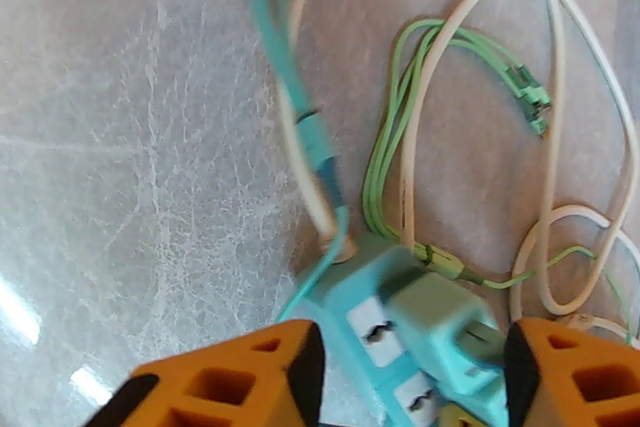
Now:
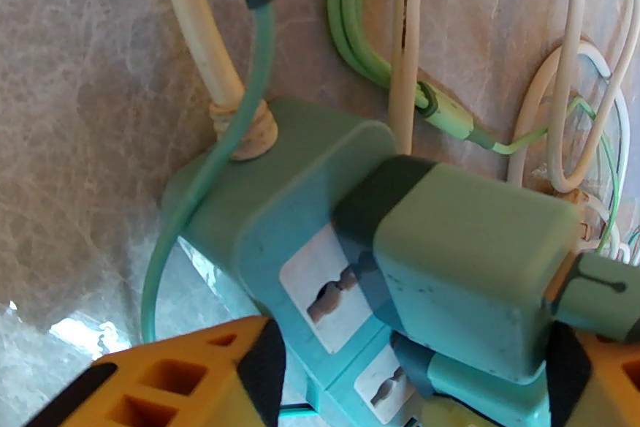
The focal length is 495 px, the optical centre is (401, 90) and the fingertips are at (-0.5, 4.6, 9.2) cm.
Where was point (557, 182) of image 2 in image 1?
[549, 306]
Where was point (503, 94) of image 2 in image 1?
[499, 250]
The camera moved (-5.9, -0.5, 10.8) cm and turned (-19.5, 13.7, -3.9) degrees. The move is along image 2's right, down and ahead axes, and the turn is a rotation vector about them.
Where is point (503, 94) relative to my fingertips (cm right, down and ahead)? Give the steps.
Match in image 1: (499, 250)
Lens distortion: small
With the camera's turn undone = (499, 250) rotated by (19.5, -13.7, 3.9) degrees = (372, 76)
Shift in x = 372 - 503 = -131 px
Pixels from centre = 372 - 401 = -29 px
Depth = (focal length · move right - pixels from centre · move ahead) / shift = (495 · (-5.9) - (-29) · 10.8) / (-131) = (-2920.5 - (-313.2)) / (-131) = -2607.3 / (-131) = 19.9 cm
Right of the camera = (x - centre x) · depth / focal length = (503 - 401) · 19.9 / 495 = 4.1 cm
Down from the camera = (y - centre y) · depth / focal length = (94 - 90) · 19.9 / 495 = 0.2 cm
Offset = (right, down, depth) - fingertips = (4.1, 0.2, 19.9) - (-0.5, 4.6, 9.2) = (4.6, -4.4, 10.7) cm
If I closed now, would that point be between the fingertips? no
